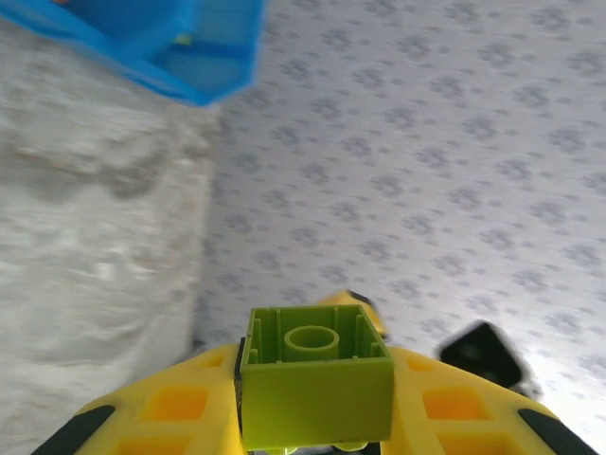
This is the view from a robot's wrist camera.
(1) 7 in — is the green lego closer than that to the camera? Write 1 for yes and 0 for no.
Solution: 1
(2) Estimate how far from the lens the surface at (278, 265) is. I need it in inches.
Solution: 27.6 in.
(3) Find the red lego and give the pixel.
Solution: There isn't a red lego in this view.
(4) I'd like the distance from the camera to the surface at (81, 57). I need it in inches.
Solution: 13.2 in.
